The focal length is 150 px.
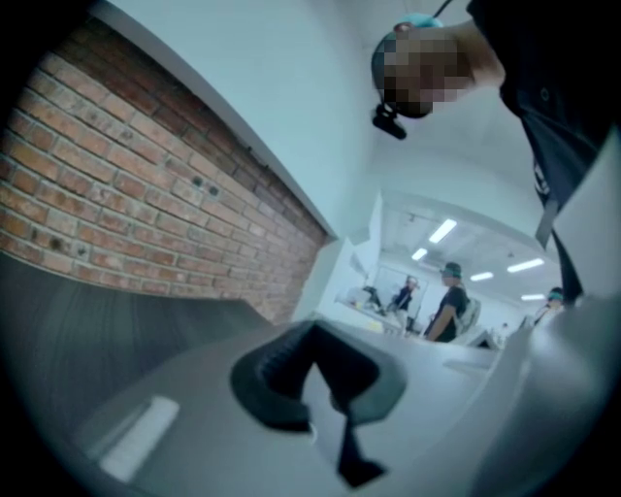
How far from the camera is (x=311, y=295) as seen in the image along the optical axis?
1309 millimetres

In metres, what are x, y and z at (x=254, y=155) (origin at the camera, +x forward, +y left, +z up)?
(0.554, 0.244, 0.407)

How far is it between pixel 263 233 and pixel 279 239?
5.44 inches

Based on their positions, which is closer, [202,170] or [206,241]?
[202,170]

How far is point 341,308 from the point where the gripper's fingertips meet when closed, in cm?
156.8

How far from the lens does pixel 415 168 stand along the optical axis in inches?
50.09

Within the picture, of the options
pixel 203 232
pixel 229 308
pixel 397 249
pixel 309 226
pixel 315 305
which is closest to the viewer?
pixel 203 232

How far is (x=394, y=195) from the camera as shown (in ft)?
4.657

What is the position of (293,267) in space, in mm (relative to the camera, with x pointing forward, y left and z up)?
(1083, 129, -138)

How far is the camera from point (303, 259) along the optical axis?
3.821 feet

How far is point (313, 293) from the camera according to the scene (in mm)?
1306

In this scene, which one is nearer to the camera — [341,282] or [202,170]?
[202,170]

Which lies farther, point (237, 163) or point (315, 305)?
point (315, 305)

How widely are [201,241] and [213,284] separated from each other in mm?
212

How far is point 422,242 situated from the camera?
12.868 feet

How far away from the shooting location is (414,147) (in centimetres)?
132.1

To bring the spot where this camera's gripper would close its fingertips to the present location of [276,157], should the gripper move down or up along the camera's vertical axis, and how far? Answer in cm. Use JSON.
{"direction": "up", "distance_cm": 41.0}

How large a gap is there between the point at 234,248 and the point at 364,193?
1.248 m

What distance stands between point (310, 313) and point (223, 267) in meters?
0.895

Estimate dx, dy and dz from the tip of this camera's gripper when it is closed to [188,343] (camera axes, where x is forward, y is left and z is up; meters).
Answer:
(0.181, 0.342, -0.205)

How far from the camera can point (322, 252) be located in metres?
1.377

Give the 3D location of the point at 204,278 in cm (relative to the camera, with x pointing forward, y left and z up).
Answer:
(53.2, 44.7, -12.2)

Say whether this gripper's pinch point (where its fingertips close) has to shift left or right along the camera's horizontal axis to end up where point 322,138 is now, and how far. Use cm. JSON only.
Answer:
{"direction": "right", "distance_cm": 5.7}

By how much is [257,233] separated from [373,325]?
1298mm

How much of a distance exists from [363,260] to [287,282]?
2.177 metres

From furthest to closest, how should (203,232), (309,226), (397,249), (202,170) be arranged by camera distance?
1. (397,249)
2. (309,226)
3. (203,232)
4. (202,170)

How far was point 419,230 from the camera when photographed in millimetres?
3413
